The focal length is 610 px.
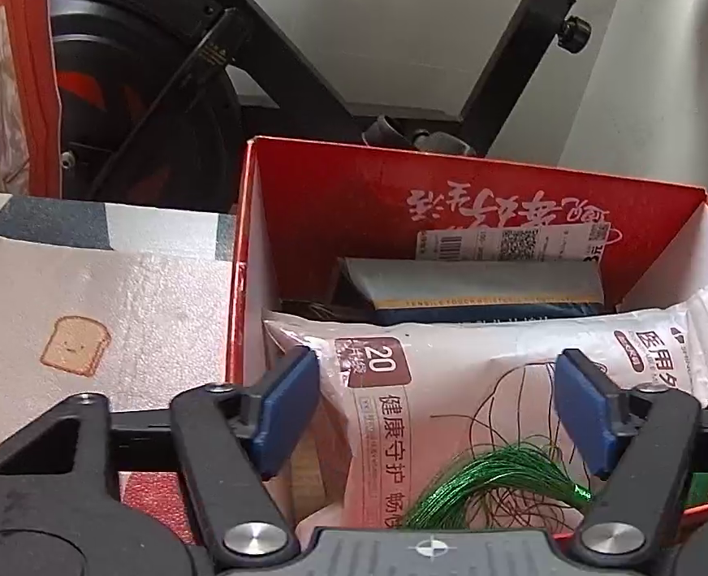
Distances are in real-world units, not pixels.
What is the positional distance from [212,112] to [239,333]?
0.661 meters

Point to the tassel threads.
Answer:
[492,490]

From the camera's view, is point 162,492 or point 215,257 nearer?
point 162,492

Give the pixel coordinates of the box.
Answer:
[237,287]

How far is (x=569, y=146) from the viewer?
1183 millimetres

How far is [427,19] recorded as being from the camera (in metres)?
1.010

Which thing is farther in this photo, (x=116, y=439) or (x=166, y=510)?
(x=166, y=510)

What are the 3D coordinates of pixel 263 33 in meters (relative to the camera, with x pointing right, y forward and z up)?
(-0.127, 0.752, 0.332)

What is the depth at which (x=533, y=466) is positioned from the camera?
0.262 metres

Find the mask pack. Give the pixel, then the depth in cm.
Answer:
(444,383), 26.9 cm

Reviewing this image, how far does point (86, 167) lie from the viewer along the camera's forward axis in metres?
0.846

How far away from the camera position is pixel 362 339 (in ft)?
0.909

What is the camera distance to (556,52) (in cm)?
105.7

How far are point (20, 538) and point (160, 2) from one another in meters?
0.777

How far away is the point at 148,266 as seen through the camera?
41.5 cm

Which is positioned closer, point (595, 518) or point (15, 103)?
point (595, 518)

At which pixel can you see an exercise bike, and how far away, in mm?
(261, 30), 750 mm

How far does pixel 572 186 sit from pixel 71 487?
33.7 centimetres

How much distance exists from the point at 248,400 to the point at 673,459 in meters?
0.070

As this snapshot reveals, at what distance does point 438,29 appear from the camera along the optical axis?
1.021 metres

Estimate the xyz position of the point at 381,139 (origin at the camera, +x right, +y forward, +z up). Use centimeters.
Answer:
(2.9, 66.6, 16.6)
